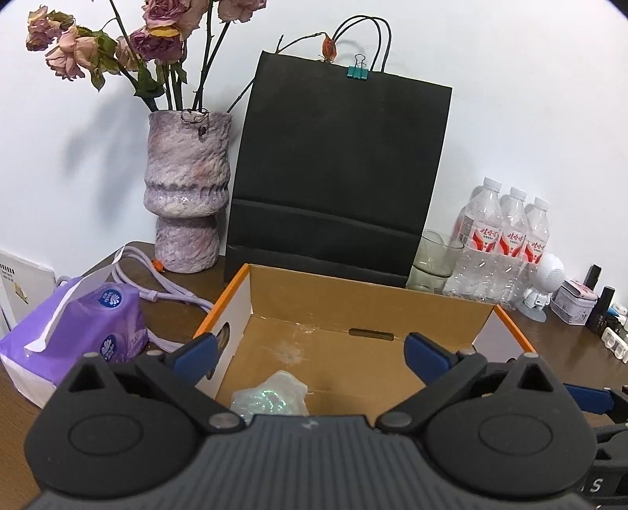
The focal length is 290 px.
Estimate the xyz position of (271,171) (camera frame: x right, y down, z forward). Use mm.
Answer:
(-50, -116, 355)

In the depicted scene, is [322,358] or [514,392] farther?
[322,358]

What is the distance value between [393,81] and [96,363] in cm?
39.3

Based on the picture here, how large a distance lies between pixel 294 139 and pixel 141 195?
13.43 inches

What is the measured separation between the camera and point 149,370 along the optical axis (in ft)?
0.252

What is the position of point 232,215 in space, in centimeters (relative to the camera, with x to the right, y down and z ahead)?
(-10.3, -6.2, 37.2)

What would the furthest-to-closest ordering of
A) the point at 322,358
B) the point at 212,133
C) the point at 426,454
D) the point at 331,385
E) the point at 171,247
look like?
the point at 171,247, the point at 212,133, the point at 322,358, the point at 331,385, the point at 426,454

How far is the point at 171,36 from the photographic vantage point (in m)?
0.208

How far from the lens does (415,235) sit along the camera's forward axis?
368 millimetres

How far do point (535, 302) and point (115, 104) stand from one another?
3.071ft

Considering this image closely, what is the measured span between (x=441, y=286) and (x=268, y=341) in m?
0.309

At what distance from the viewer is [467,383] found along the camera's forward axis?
74 mm

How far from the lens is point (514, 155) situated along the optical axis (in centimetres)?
41.6

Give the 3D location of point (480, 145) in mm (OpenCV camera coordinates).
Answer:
(294, -205, 419)

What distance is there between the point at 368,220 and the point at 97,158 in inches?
21.62

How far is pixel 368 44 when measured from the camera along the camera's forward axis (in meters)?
0.366

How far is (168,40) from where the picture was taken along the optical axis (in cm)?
21.3

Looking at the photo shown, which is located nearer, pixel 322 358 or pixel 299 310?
pixel 322 358

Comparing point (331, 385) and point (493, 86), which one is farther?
point (493, 86)

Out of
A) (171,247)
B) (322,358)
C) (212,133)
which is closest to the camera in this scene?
(322,358)

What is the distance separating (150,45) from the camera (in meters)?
0.209

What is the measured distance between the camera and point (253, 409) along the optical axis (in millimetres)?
178

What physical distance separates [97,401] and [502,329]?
1.285 ft
